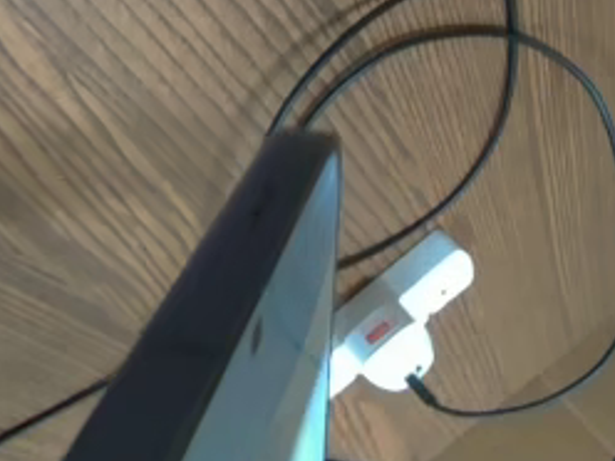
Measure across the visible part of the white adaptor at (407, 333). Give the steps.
True size ≈ 6.7 cm
Opposite edges: (366, 285), (431, 360)
Size in pixels = √((431 − 366)² + (360 − 285)²) = 99 px
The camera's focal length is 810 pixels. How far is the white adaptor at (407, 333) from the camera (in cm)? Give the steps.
Depth = focal length × true size ÷ size in pixels = 810 × 6.7 ÷ 99 = 54.8 cm
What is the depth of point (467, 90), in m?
0.474
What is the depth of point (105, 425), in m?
0.066
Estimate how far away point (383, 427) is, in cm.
75.6
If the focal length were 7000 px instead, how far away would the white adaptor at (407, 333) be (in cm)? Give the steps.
Depth = focal length × true size ÷ size in pixels = 7000 × 6.7 ÷ 99 = 473.7 cm
